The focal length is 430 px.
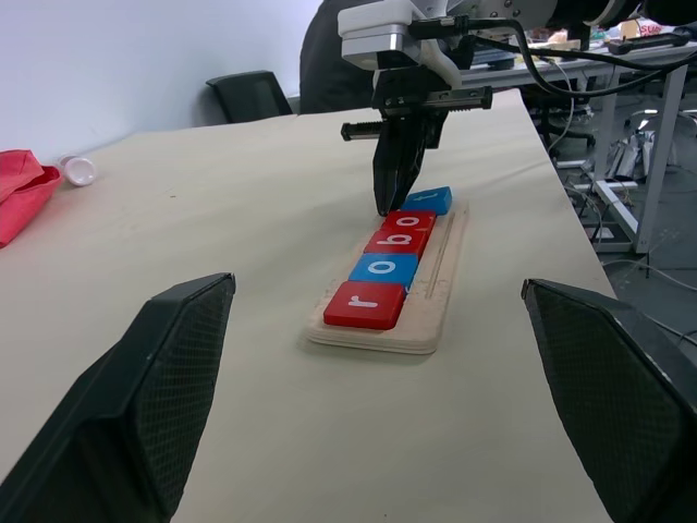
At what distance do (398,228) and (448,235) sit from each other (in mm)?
32

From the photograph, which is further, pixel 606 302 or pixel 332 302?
pixel 332 302

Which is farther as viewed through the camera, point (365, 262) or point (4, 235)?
point (4, 235)

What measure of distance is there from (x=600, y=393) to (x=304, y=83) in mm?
1066

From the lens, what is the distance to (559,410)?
87 millimetres

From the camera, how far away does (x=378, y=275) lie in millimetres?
220

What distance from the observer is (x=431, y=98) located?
11.38 inches

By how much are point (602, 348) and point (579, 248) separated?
0.20m

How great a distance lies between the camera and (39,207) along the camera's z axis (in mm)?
462

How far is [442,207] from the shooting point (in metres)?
0.29

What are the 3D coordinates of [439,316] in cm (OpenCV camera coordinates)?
(4.0, 2.3, 18.9)

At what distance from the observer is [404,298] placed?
0.20m

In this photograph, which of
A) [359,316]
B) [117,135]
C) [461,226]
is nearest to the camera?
[359,316]

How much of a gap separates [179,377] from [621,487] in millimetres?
73

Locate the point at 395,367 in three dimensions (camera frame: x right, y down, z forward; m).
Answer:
(0.019, 0.043, 0.176)

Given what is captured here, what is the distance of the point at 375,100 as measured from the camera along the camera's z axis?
11.78 inches

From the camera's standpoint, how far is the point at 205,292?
0.273ft

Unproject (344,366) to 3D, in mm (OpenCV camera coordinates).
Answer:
(-2, 43, 181)

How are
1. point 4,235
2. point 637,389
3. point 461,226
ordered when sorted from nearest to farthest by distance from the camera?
point 637,389 → point 461,226 → point 4,235

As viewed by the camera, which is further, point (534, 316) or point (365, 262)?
point (365, 262)

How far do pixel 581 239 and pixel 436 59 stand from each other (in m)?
0.15

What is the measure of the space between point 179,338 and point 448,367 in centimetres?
12.6

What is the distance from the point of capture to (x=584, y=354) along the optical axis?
7.7 centimetres
